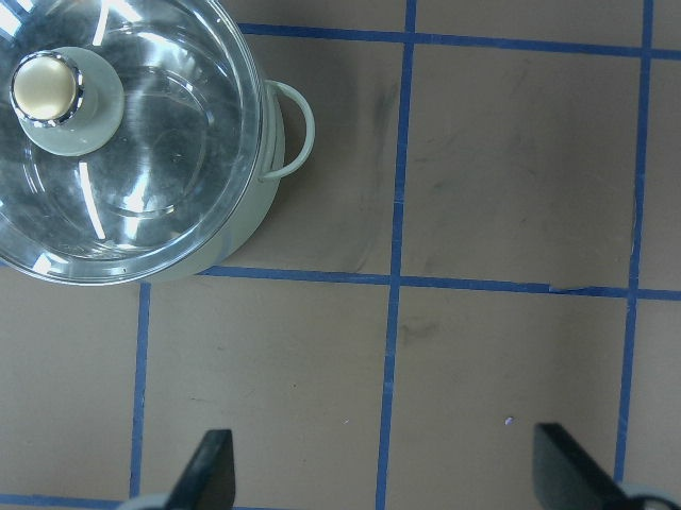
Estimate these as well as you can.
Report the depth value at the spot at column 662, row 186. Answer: 48.3 centimeters
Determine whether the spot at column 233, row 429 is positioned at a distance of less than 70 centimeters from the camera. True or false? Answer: true
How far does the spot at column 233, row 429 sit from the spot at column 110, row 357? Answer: 14.0 centimeters
